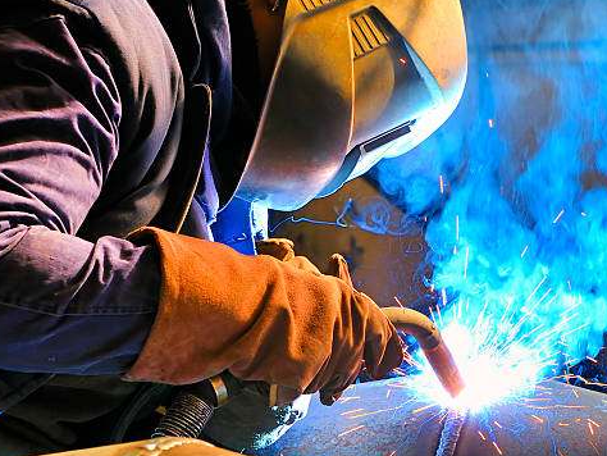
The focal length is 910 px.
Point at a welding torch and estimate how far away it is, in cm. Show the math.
Location: (228, 386)
Endpoints: (156, 427), (443, 342)
Apparent size = √((443 − 156)² + (427 − 342)²) = 299 px
Real size ≈ 35.6 cm
Depth = focal length × real size ÷ apparent size = 910 × 35.6 ÷ 299 = 108.3 cm
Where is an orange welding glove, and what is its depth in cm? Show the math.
Location: (258, 320)
Endpoints: (160, 302), (401, 349)
Apparent size = √((401 − 160)² + (349 − 302)²) = 246 px
Real size ≈ 26.0 cm
Depth = focal length × real size ÷ apparent size = 910 × 26.0 ÷ 246 = 96.2 cm
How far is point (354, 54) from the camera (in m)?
1.23
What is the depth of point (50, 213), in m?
0.90
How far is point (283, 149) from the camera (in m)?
1.24
